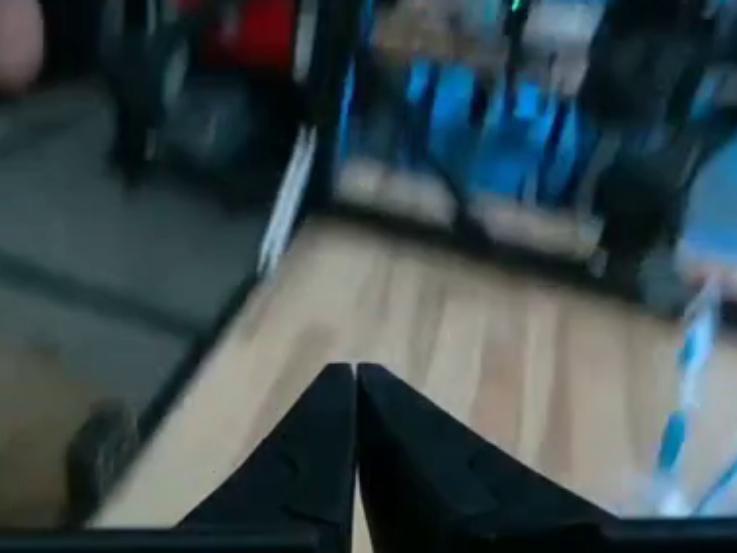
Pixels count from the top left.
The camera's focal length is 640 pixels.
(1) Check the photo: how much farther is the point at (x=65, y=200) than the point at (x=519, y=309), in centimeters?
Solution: 154.6
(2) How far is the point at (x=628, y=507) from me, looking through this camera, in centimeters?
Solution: 50.0
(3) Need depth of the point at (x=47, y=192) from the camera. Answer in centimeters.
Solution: 225.5
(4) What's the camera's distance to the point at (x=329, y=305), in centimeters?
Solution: 63.9
